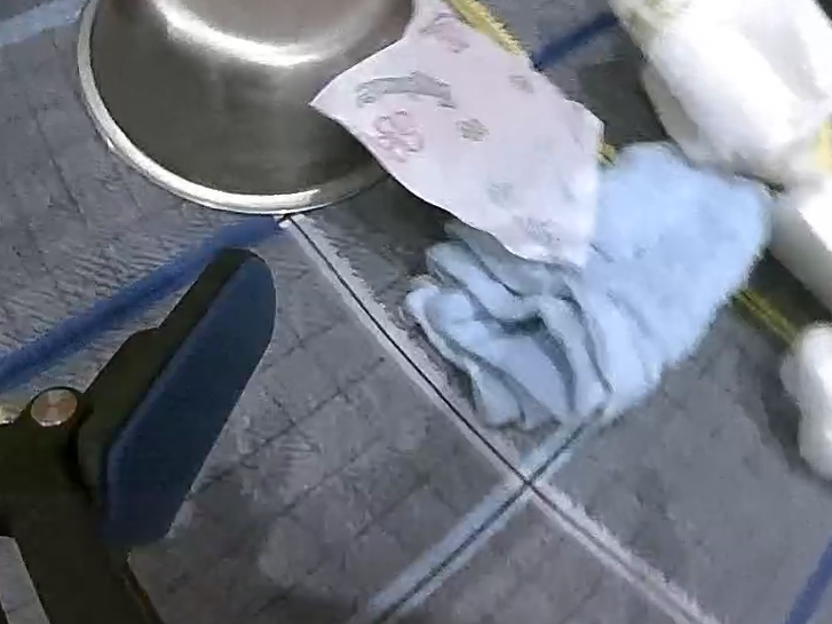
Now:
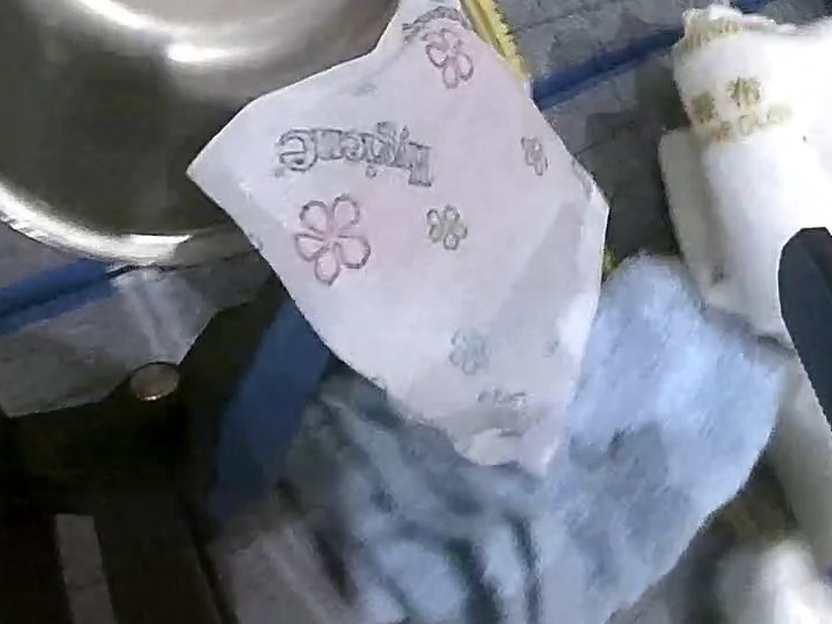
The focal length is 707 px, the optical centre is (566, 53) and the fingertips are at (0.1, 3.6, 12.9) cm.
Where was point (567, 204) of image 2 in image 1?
[557, 111]
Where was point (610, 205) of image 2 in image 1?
[604, 118]
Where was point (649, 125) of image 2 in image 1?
[628, 67]
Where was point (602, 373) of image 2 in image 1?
[618, 209]
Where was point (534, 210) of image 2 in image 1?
[531, 115]
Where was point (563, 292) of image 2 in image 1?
[569, 162]
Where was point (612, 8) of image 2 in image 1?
out of view
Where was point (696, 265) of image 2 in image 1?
[680, 140]
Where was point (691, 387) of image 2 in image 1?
[689, 208]
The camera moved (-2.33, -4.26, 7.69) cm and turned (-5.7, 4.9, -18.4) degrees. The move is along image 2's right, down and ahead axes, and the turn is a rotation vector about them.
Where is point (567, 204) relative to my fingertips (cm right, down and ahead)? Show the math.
Match in image 1: (557, 111)
Lens distortion: small
Corrected for the turn = (557, 111) rotated by (5.7, -4.9, 18.4) degrees = (491, 26)
Shift in y = 26 - 204 = -178 px
Pixels from centre = 26 - 53 = -27 px
Depth = (focal length * move down - pixels from centre * move ahead) / shift = (707 * (-4.26) - (-27) * 7.69) / (-178) = (-3011.82 - (-207.63)) / (-178) = -2804.19 / (-178) = 15.8 cm
Right of the camera = (x - centre x) * depth / focal length = (567 - 566) * 15.8 / 707 = 0.0 cm
Down from the camera = (y - centre y) * depth / focal length = (204 - 53) * 15.8 / 707 = 3.4 cm
From the fingertips = (right, down, depth) - fingertips = (0.0, 3.4, 15.8) - (0.1, 3.6, 12.9) = (-0.1, -0.2, 2.9) cm
Between the fingers? no
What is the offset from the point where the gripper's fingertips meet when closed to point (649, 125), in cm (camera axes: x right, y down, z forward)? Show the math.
Match in image 1: (628, 67)
Lens distortion: small
Corrected for the turn = (628, 67) rotated by (5.7, -4.9, 18.4) degrees = (572, 7)
Shift in y = 7 - 125 = -118 px
Pixels from centre = 7 - 53 = -46 px
Depth = (focal length * move down - pixels from centre * move ahead) / shift = (707 * (-4.26) - (-46) * 7.69) / (-118) = (-3011.82 - (-353.74)) / (-118) = -2658.08 / (-118) = 22.5 cm
Right of the camera = (x - centre x) * depth / focal length = (649 - 566) * 22.5 / 707 = 2.6 cm
Down from the camera = (y - centre y) * depth / focal length = (125 - 53) * 22.5 / 707 = 2.3 cm
From the fingertips = (right, down, depth) - fingertips = (2.6, 2.3, 22.5) - (0.1, 3.6, 12.9) = (2.5, -1.3, 9.6) cm
Between the fingers? no
